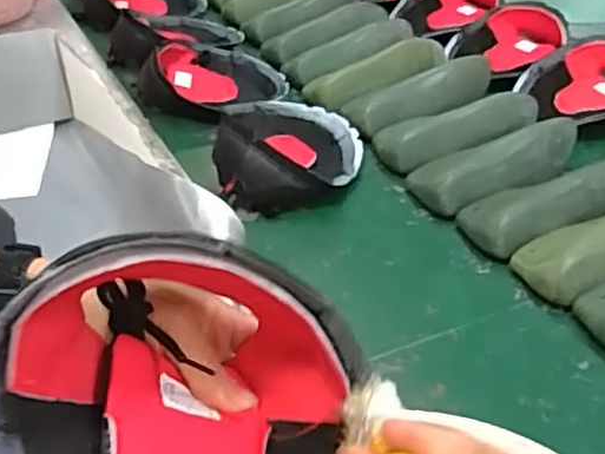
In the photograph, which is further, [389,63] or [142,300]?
[389,63]

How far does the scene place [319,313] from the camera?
0.335 meters

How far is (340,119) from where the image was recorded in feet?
3.538

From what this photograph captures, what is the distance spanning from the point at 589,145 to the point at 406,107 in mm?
283

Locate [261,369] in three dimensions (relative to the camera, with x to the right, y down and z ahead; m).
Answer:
(-0.022, 0.075, 0.373)

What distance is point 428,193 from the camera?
0.955m

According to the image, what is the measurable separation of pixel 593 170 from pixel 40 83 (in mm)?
766

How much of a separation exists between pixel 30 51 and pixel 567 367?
2.706 ft

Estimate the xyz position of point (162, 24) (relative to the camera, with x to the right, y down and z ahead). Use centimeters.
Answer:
(-27.5, -39.6, 139.8)

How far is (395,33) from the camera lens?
4.141 feet

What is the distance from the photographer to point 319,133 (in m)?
1.064

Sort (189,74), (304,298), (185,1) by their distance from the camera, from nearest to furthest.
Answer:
(304,298)
(189,74)
(185,1)

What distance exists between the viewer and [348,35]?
1270 millimetres

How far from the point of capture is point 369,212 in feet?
3.107

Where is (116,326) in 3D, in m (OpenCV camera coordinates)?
(-0.092, 0.049, 0.346)

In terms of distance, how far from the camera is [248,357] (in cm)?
37.7

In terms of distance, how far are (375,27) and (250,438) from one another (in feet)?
3.447

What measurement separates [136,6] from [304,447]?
129.1 centimetres

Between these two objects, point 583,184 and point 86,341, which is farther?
point 583,184

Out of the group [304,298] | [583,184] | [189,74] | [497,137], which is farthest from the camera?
[189,74]

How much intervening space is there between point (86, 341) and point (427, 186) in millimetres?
681

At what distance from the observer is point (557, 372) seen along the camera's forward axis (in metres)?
0.743

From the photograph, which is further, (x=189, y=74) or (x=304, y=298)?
(x=189, y=74)
